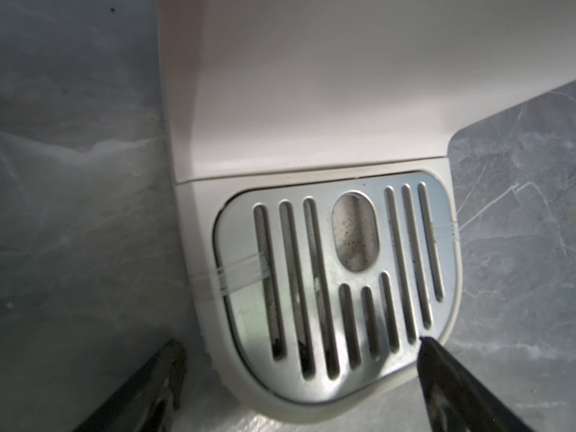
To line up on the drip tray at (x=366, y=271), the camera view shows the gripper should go up.
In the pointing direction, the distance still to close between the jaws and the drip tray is two centimetres.
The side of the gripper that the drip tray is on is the right.
